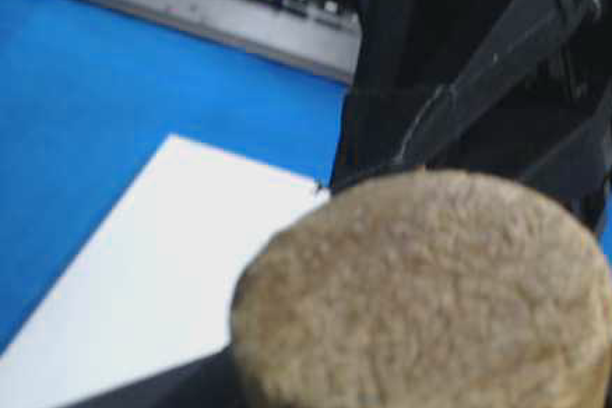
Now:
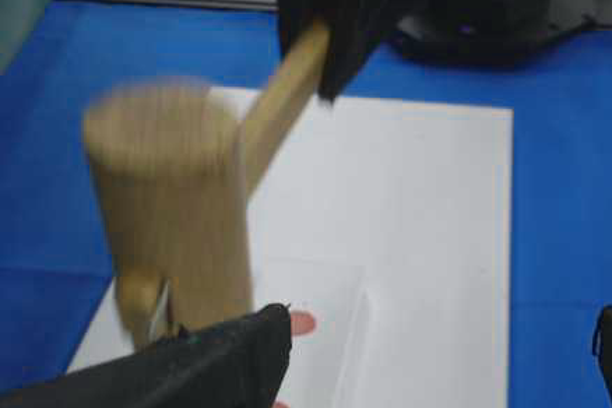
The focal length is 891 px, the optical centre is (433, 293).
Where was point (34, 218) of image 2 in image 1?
out of view
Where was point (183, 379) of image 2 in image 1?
on the gripper
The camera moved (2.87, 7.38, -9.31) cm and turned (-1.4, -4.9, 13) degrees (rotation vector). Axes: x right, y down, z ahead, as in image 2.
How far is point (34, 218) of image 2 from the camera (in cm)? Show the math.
Match in image 1: out of view, so can't triangulate
Estimated depth ~ 54.2 cm
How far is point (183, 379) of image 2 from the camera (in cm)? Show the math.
Match in image 1: it moves with the camera, so can't triangulate
Estimated depth ~ 11.9 cm
